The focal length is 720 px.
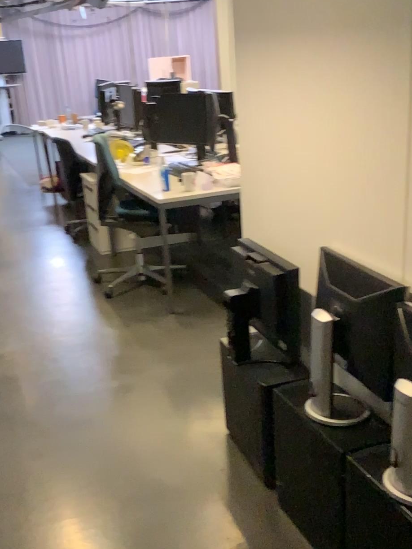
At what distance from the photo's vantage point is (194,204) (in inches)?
174

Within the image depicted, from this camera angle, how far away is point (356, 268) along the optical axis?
2.24 m

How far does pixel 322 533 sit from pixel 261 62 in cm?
163

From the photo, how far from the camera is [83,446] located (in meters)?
3.01

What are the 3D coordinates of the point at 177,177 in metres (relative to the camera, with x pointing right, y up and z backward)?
(-0.18, 0.63, -4.68)

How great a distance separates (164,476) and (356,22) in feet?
5.75

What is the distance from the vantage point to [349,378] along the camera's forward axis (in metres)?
2.18

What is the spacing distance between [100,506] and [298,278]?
43.6 inches

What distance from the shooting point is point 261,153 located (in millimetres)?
2739

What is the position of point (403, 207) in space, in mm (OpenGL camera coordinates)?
(529, 179, -1939)

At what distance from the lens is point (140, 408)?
3.30 meters

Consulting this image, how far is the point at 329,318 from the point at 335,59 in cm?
76

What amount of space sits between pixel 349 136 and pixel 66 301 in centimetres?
305

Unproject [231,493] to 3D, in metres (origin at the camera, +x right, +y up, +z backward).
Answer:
(0.09, -0.81, -2.62)

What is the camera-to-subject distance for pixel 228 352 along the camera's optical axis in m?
2.66

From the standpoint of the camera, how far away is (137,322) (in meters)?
4.40

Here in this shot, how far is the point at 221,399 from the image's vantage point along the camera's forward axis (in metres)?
3.27
